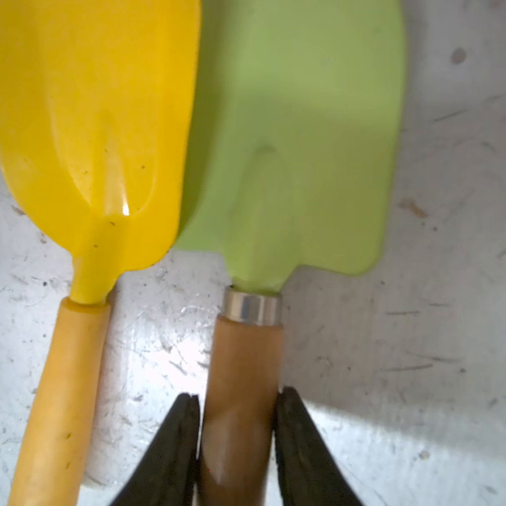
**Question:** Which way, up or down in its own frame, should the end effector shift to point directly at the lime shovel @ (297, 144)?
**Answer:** In the gripper frame, the vertical direction toward the lime shovel @ (297, 144) is up.

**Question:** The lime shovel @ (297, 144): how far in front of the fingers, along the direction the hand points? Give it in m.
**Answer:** Something like 0.023 metres.

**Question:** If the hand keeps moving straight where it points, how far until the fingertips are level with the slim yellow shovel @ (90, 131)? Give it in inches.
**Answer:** Looks like 1.3 inches.

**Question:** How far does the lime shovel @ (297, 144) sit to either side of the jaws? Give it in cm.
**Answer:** Looks like 1.8 centimetres right.

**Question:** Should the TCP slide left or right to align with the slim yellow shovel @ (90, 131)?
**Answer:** From what I can see, left.

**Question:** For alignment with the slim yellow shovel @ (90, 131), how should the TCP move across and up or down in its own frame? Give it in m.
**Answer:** Move the gripper 0.045 metres left and 0.078 metres up.

